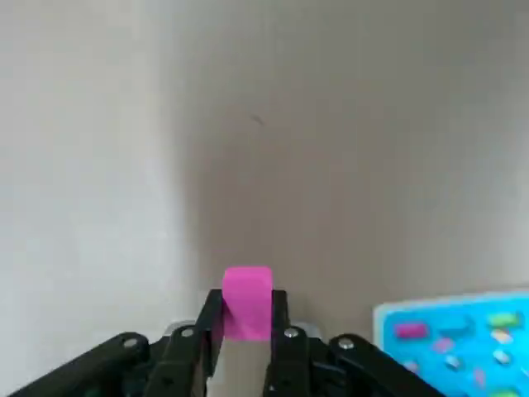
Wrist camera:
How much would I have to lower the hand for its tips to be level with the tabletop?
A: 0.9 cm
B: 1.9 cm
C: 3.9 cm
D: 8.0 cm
D
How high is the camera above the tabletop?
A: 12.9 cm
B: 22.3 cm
B
